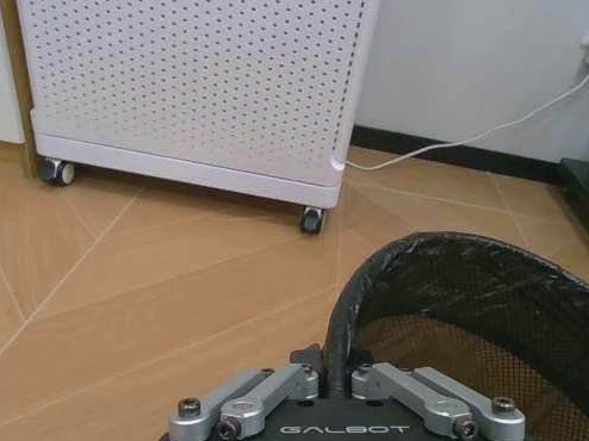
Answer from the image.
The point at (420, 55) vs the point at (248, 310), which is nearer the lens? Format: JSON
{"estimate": "point at (248, 310)"}

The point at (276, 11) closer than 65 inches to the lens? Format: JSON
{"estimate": true}

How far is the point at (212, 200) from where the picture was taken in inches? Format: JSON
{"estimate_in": 36.7}

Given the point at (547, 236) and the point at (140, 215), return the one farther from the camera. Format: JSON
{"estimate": "point at (547, 236)"}

